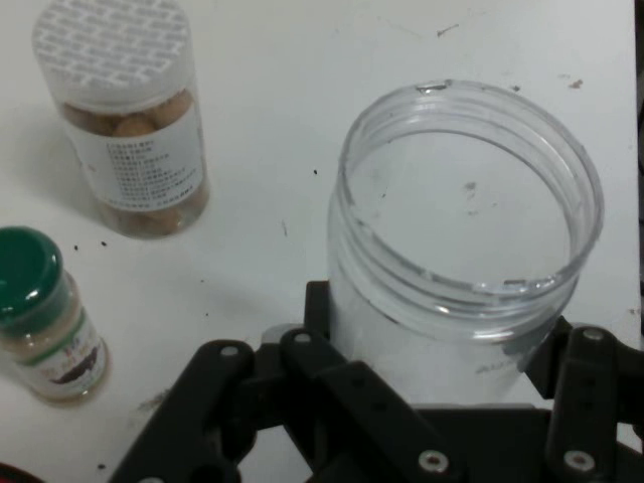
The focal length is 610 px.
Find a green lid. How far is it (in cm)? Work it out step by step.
Location: (32, 291)
Opposite edges: (33, 229), (33, 331)
Size in pixels = 331 - 229 = 102 px
Physical size: about 3.7 cm
Depth = focal length * physical size / size in pixels = 610 * 3.7 / 102 = 22.1 cm
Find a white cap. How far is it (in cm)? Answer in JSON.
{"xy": [113, 55], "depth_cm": 25.1}
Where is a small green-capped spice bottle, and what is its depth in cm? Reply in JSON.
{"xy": [50, 339], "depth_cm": 23.6}
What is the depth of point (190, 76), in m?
0.270
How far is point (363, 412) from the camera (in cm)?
10.5
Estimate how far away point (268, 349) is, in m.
0.150
